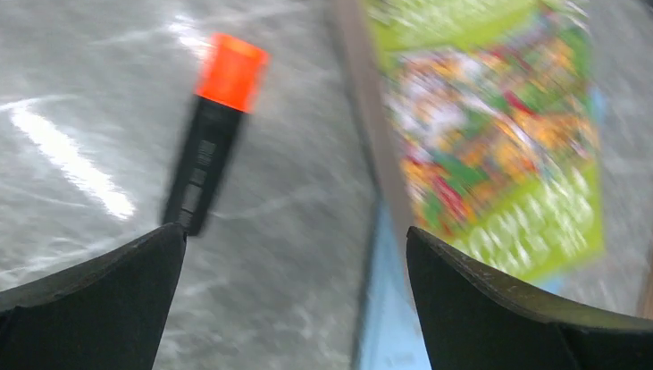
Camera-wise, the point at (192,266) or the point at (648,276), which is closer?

The point at (192,266)

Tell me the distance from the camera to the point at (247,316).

23.7 centimeters

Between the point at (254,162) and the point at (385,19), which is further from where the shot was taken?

The point at (254,162)

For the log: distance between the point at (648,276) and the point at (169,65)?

40.0 centimeters

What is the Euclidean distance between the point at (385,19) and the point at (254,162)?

10.2 centimeters

